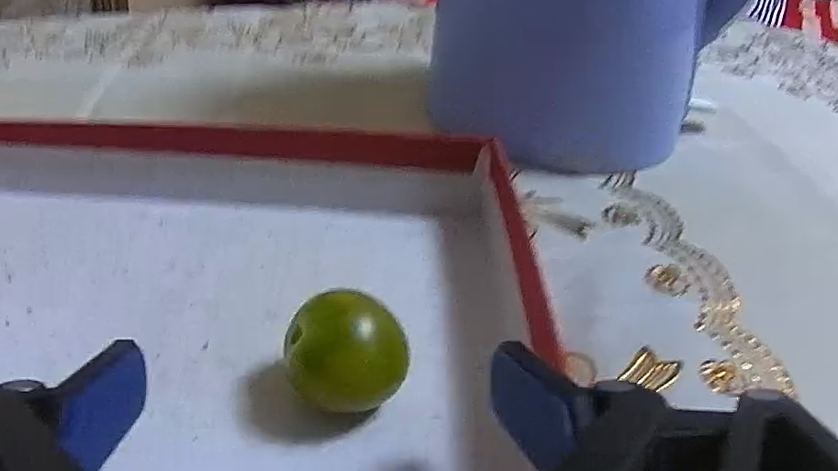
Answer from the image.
The green tomato near <344, 354> vs the lilac kettle: smaller in real life is the green tomato.
Centring the lilac kettle horizontally in the photo means moving it to the left.
The green tomato near <344, 354> is offset from the lilac kettle near <578, 10>, in the camera's directions, by 113 mm to the left, 123 mm down and 124 mm back.
